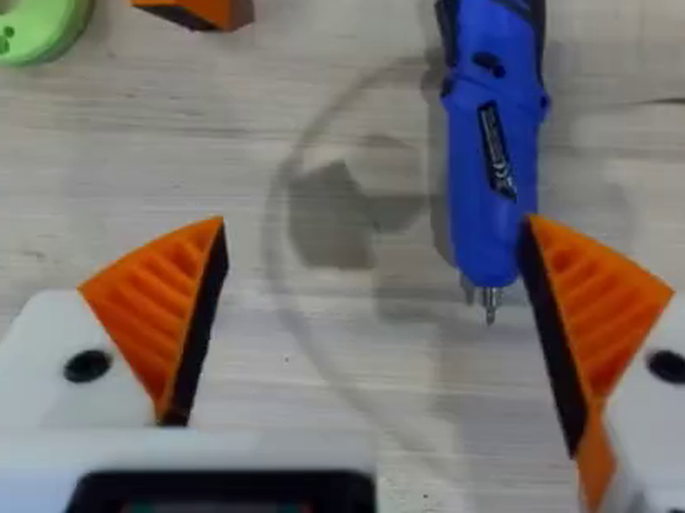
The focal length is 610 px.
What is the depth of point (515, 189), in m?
0.302
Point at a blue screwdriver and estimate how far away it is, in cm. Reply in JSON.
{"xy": [492, 10], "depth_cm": 29.5}
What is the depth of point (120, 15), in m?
0.340
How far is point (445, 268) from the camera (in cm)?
35.4
